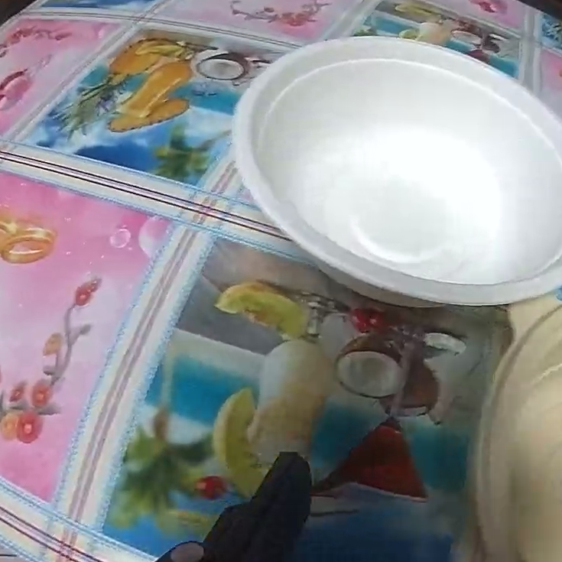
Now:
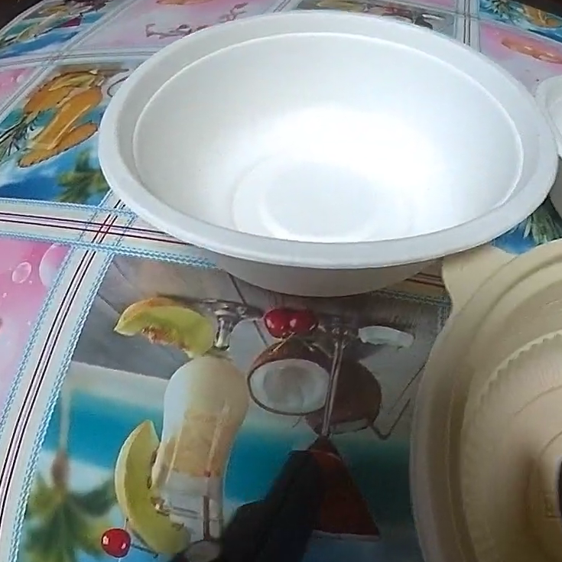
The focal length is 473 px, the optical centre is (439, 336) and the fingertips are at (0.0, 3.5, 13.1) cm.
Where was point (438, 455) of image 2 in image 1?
[487, 448]
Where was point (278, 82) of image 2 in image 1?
[376, 102]
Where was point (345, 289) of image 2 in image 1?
[419, 303]
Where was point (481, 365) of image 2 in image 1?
[524, 382]
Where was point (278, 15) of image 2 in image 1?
[383, 39]
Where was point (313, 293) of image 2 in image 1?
[392, 302]
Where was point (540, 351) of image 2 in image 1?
out of view
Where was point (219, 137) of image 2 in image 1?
[326, 148]
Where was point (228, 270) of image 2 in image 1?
[323, 270]
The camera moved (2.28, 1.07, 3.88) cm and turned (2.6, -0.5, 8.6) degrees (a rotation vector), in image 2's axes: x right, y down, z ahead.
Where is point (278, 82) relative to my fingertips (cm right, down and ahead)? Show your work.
Match in image 1: (376, 102)
Lens distortion: too large to triangulate
Depth ≈ 16.9 cm
Right of the camera ≈ -6.7 cm
Down from the camera ≈ -10.6 cm
Offset = (right, down, depth) - fingertips = (-6.7, -10.6, 16.9) - (0.0, 3.5, 13.1) = (-6.7, -14.1, 3.8) cm
Between the fingers? no
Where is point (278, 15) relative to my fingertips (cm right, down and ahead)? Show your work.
Match in image 1: (383, 39)
Lens distortion: too large to triangulate
Depth ≈ 15.7 cm
Right of the camera ≈ -6.8 cm
Down from the camera ≈ -13.6 cm
Offset = (right, down, depth) - fingertips = (-6.8, -13.6, 15.7) - (0.0, 3.5, 13.1) = (-6.8, -17.1, 2.6) cm
Between the fingers? no
